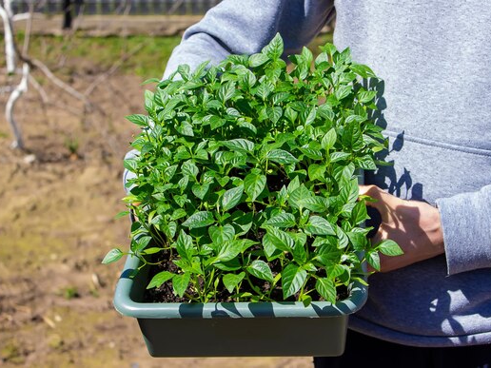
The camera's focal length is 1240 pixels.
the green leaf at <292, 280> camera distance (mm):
993
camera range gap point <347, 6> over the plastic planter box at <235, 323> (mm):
218
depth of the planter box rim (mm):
994
